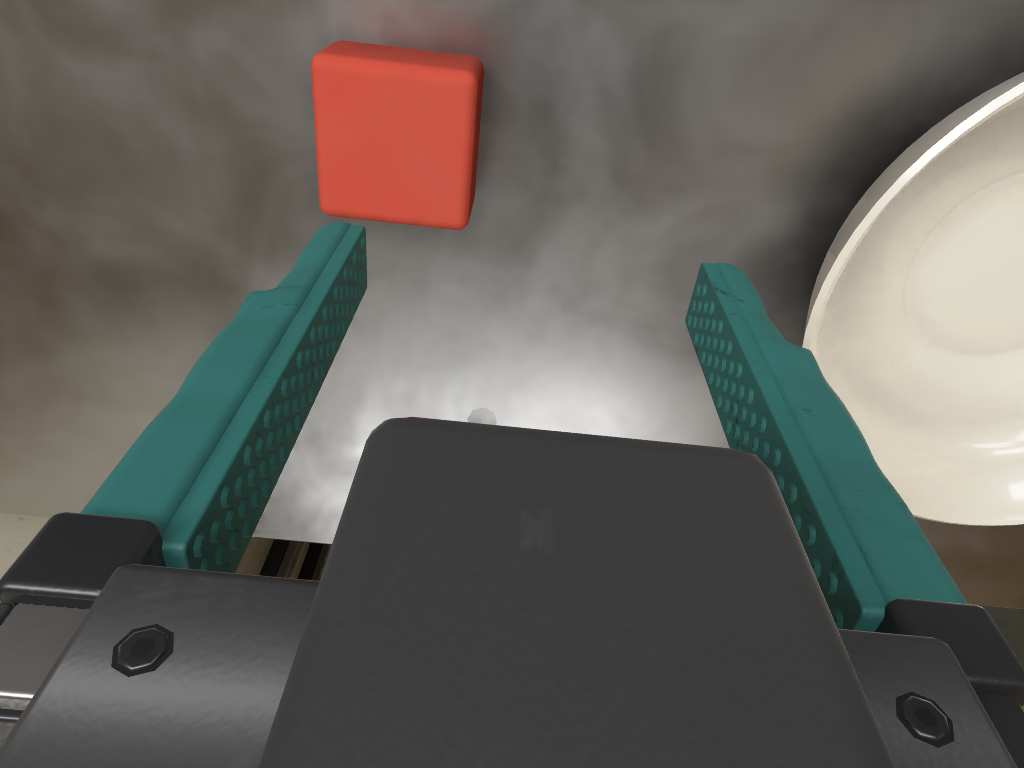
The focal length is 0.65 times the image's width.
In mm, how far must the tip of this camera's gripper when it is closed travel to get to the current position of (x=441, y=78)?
74

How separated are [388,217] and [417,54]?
5.0cm

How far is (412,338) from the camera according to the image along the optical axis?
0.929ft

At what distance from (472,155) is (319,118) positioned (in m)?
0.047

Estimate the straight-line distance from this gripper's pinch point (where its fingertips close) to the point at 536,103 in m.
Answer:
0.091

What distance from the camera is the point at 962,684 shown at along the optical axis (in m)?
0.062

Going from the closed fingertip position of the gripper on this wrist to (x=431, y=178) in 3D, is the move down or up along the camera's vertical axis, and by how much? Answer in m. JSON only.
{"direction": "up", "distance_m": 0.038}

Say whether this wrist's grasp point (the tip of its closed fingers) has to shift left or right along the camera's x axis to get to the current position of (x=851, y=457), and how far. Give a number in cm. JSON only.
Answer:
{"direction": "right", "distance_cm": 4.8}

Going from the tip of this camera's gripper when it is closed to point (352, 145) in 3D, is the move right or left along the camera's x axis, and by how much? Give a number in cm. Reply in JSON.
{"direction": "left", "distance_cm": 5.4}

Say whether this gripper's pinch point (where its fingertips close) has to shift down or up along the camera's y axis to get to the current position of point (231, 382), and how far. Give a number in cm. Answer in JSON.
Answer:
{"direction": "down", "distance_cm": 2.7}

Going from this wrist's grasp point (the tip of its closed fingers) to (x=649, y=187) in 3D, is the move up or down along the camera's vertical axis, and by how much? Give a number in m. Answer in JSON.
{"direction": "up", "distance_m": 0.044}

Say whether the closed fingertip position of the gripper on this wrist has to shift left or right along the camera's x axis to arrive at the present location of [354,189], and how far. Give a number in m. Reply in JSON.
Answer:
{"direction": "left", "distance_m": 0.055}

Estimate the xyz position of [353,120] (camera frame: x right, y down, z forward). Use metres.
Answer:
(-0.048, -0.080, 0.204)

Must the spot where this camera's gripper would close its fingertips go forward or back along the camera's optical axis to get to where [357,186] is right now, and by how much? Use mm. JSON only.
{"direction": "forward", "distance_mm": 49}

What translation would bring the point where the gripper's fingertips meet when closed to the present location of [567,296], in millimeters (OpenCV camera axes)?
(18, -8, 103)

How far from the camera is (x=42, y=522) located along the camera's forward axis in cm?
62.6

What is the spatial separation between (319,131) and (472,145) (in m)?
0.047

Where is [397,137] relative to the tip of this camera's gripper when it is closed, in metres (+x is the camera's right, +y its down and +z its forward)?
(-0.040, -0.049, 0.040)

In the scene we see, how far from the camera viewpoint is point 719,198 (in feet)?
0.801

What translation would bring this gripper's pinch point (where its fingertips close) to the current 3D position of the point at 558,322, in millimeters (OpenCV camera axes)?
(14, 2, 110)
